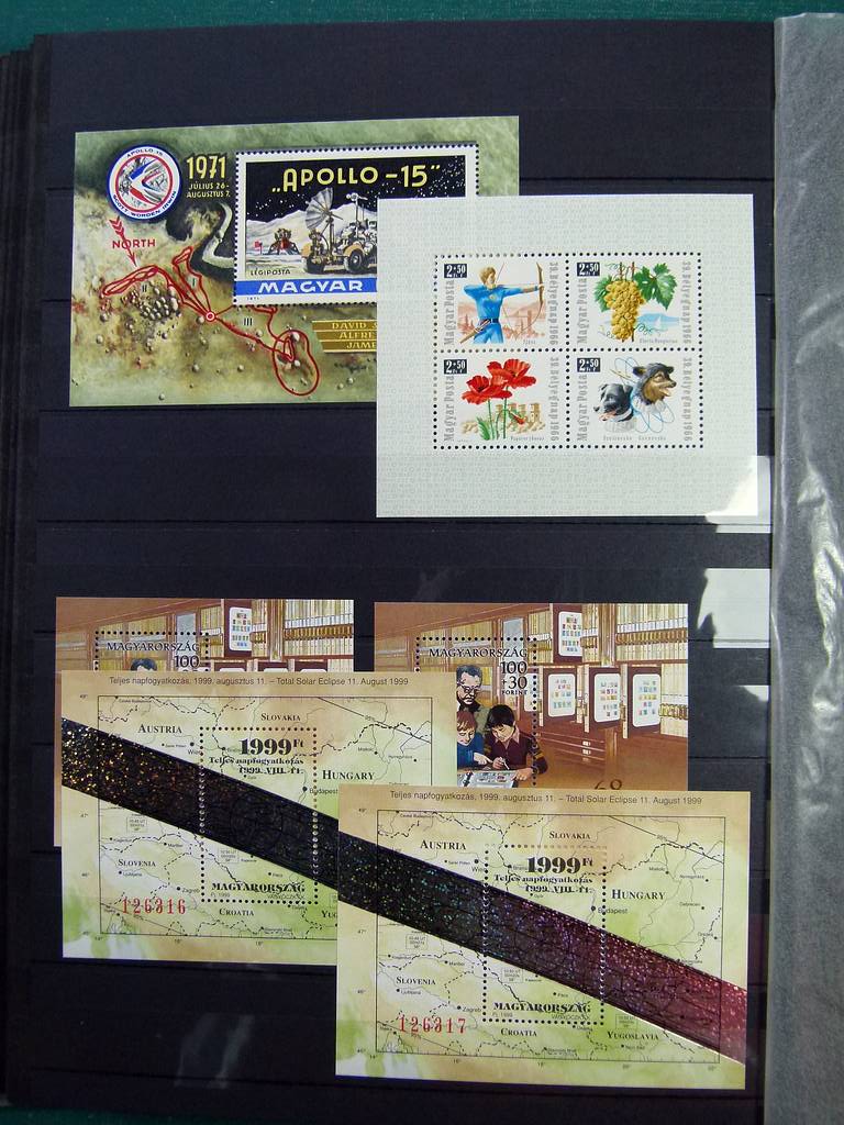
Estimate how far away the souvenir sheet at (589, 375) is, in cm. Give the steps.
Endpoints: (376, 356), (756, 356)
True size ≈ 9.8 cm
Size in pixels = 756 − 376 = 380 px
Focal length ≈ 1170 px
Depth = focal length × true size / size in pixels = 1170 × 9.8 / 380 = 30.2 cm
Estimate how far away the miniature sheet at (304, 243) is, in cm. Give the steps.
Endpoints: (74, 198), (518, 192)
True size ≈ 11.7 cm
Size in pixels = √((518 − 74)² + (198 − 192)²) = 444 px
Depth = focal length × true size / size in pixels = 1170 × 11.7 / 444 = 30.8 cm
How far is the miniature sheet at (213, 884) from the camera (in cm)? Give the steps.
Endpoints: (60, 786), (455, 783)
True size ≈ 10.3 cm
Size in pixels = √((455 − 60)² + (786 − 783)²) = 395 px
Depth = focal length × true size / size in pixels = 1170 × 10.3 / 395 = 30.5 cm
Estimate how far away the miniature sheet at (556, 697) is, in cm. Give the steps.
Endpoints: (374, 668), (688, 668)
True size ≈ 8.1 cm
Size in pixels = 688 − 374 = 314 px
Depth = focal length × true size / size in pixels = 1170 × 8.1 / 314 = 30.2 cm
